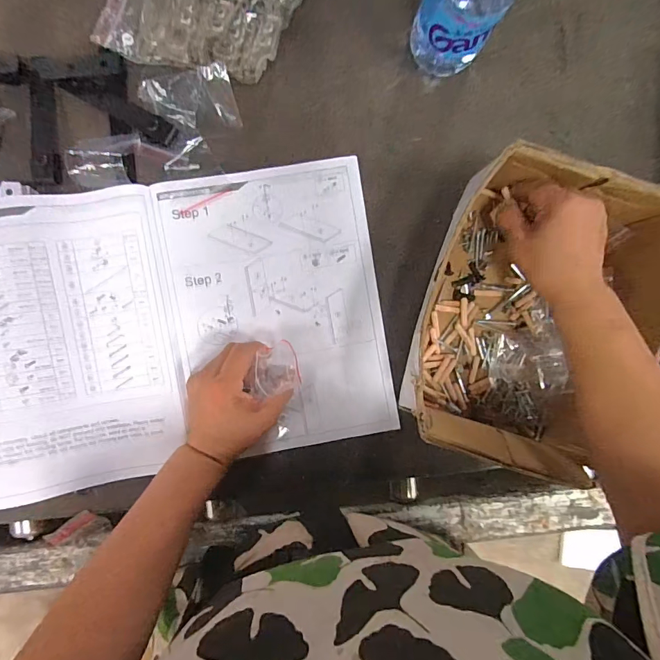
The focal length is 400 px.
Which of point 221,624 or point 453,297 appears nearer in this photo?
point 221,624

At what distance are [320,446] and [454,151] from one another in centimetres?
34.0

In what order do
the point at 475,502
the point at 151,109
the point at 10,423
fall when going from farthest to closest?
the point at 475,502
the point at 151,109
the point at 10,423

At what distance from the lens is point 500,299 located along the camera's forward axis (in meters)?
0.43

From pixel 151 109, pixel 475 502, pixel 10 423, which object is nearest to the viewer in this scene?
pixel 10 423

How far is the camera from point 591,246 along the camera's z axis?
0.34 m

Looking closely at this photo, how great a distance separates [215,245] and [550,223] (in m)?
0.30

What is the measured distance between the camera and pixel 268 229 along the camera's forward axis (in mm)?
410

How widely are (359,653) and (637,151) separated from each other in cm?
54.5

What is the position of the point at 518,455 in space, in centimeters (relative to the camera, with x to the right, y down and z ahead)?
(16.2, 11.0, 35.9)

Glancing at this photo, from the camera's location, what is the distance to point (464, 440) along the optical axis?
1.157 feet

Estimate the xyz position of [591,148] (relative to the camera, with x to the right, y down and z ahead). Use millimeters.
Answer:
(272, -190, 454)

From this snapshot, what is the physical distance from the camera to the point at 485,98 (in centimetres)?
44.5

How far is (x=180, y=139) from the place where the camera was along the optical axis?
1.317 feet

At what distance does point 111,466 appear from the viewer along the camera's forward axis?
384 mm

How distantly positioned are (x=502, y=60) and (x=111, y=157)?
410 millimetres

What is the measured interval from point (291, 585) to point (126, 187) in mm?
374

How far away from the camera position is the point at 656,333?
0.37m

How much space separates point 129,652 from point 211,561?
143 mm

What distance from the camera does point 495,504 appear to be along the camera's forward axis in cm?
44.5

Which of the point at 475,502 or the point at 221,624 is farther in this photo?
the point at 475,502

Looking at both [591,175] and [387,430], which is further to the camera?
[387,430]

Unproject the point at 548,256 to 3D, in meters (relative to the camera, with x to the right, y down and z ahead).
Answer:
(0.179, -0.061, 0.352)
